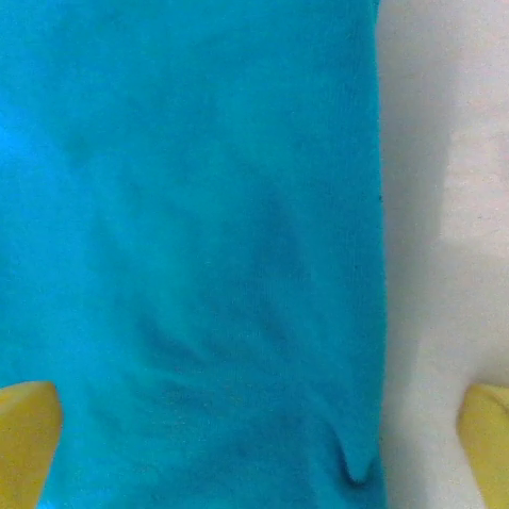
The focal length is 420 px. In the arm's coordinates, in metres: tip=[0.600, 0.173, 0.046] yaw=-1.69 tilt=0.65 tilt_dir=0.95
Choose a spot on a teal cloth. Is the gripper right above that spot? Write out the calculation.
Teal cloth: at (151, 211)
Where the gripper would land: (303, 372)
Gap right in the image ≈ -0.050 m
Gap up in the image ≈ 0.040 m
Image right, in the arm's axes = (cos(yaw), sin(yaw)) = (cos(-1.69), sin(-1.69)) = (-0.119, -0.993)
Image up, in the arm's axes = (-sin(yaw), cos(yaw)) = (0.993, -0.119)
Move = gap right × image right + gap up × image up = -0.050 × (-0.119, -0.993) + 0.040 × (0.993, -0.119) = (0.046, 0.045) m
Goal = tip + move = (0.600, 0.173) + (0.046, 0.045) = (0.646, 0.218) m
Length of the move = √(0.046² + 0.045²) = 0.064 m
Lined up (within 0.02 m)? 0.064 ≥ 0.02, so no
